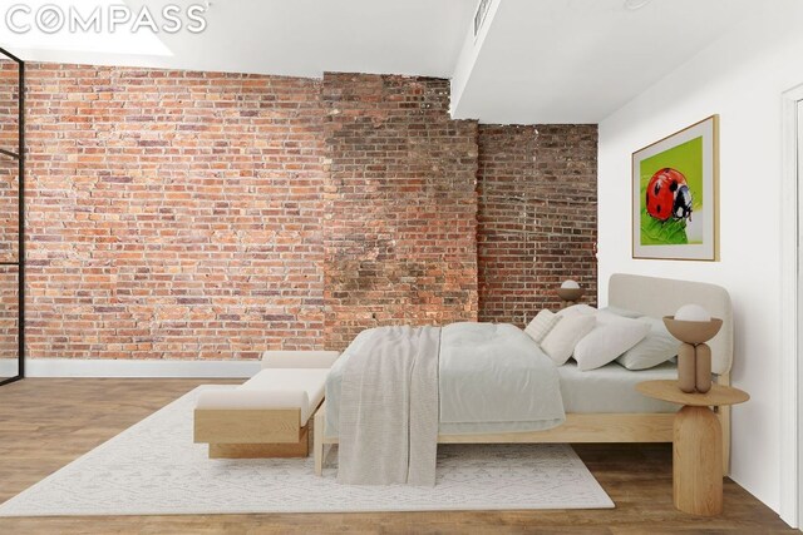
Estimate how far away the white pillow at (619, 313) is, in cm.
462.7
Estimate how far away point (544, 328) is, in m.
4.422
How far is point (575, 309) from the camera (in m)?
4.484
